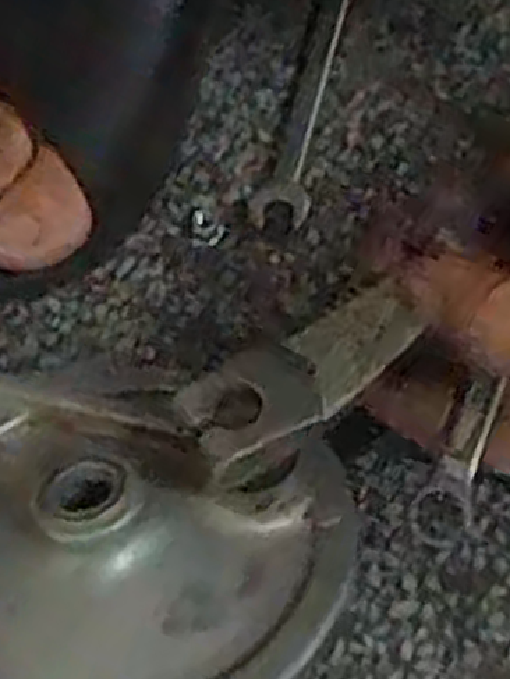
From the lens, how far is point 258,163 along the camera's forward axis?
386 mm

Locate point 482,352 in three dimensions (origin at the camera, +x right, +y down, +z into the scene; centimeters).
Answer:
(5.3, 0.4, 25.4)

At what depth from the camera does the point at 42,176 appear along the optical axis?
1.094 ft

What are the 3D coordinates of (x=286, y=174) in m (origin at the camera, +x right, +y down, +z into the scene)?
(0.010, -0.055, 0.383)

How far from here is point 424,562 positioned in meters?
0.321

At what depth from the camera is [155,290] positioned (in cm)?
36.4

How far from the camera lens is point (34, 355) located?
0.350 meters

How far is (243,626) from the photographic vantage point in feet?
0.823

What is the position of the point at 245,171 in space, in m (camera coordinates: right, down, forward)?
(-0.003, -0.057, 0.384)

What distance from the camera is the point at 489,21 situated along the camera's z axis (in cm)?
42.0

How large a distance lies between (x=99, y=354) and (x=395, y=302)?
12.2 centimetres

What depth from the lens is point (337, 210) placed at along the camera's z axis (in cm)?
37.7

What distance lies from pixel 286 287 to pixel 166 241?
4.5 centimetres

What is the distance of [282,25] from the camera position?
0.413 metres
